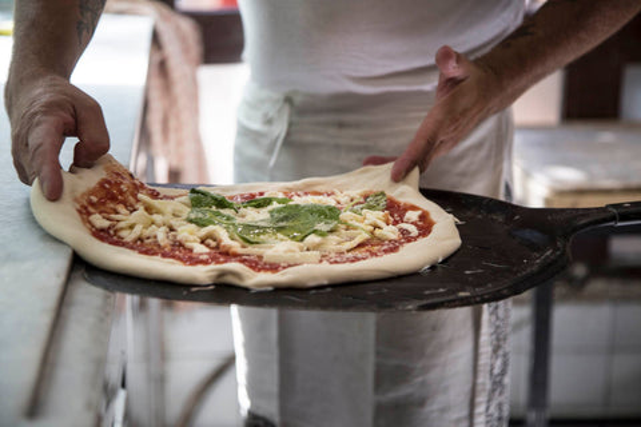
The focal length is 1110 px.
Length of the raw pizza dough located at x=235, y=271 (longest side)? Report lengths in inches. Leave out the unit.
12.0
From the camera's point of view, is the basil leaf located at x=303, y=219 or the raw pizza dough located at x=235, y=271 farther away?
basil leaf
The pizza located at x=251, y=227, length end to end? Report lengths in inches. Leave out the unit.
13.5
